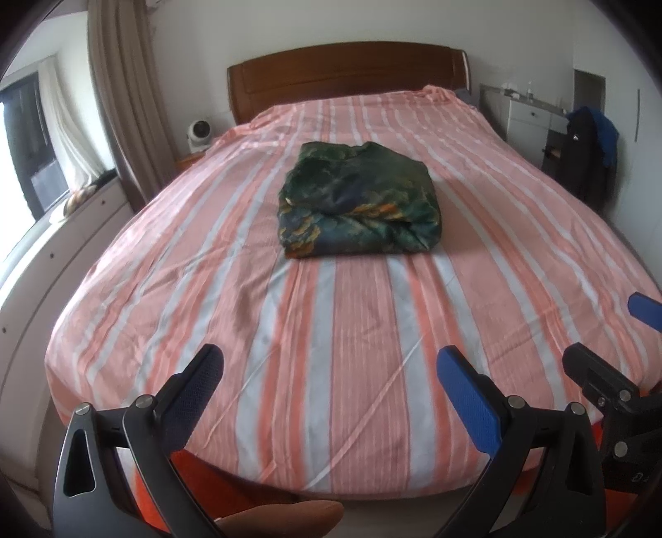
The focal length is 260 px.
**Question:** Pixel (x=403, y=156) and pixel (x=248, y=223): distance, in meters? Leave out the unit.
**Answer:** 0.396

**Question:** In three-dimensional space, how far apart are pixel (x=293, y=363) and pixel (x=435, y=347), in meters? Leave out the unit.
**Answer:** 0.180

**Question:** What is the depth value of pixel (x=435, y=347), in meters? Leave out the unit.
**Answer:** 0.295

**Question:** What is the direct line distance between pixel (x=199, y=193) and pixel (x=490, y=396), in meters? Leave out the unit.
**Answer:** 0.897

